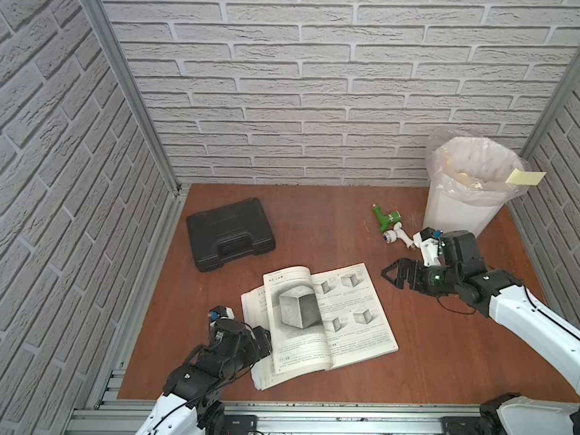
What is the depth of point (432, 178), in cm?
90.0
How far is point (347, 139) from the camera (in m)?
1.116
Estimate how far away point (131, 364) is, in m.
0.853
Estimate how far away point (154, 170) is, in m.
1.137
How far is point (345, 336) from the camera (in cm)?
88.7
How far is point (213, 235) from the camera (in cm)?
103.0
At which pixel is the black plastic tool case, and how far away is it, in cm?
(219, 236), 102.1 cm
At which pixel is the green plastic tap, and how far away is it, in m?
(387, 222), 1.113 m
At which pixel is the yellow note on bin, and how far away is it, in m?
(519, 178), 0.878 m
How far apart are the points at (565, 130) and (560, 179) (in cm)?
13.7
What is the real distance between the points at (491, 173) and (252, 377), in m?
0.835
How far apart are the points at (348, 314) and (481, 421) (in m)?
0.370
